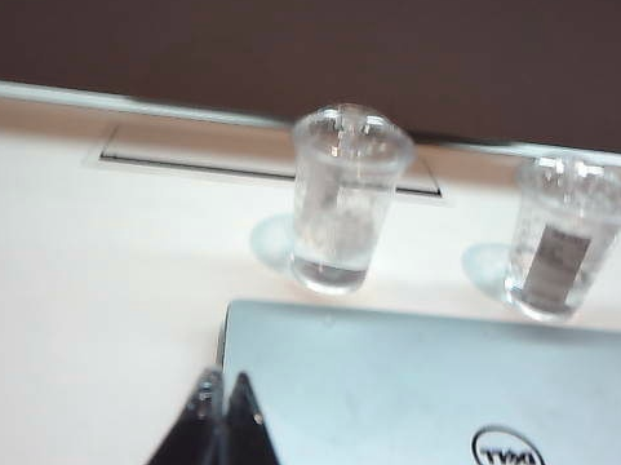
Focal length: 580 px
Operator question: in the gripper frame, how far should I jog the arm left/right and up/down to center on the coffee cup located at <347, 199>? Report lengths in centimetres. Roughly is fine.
In the gripper's frame, pointing the fingers straight at the coffee cup located at <347, 199> calls for a shift of 5 centimetres right and 15 centimetres down.
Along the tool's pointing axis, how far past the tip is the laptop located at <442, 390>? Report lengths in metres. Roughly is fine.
Still 0.19 metres.
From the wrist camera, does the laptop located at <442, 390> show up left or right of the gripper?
Right, that's it.
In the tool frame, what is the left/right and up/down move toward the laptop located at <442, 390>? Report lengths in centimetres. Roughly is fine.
To line the gripper up with the laptop located at <442, 390> in its own frame, it should move 11 centimetres right and 22 centimetres down.
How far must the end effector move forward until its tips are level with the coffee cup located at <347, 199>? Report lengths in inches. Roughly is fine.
The coffee cup located at <347, 199> is 12 inches ahead.
